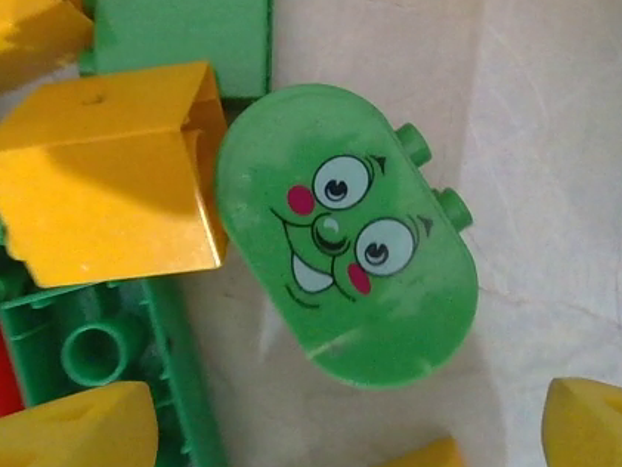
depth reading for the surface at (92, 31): 5.1 inches
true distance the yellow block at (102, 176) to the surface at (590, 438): 3.4 inches
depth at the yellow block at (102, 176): 4.1 inches
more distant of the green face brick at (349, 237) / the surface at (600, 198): the surface at (600, 198)
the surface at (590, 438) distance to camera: 3.1 inches
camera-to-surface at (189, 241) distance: 4.4 inches
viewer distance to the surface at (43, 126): 4.2 inches
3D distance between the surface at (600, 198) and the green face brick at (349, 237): 2.9 inches
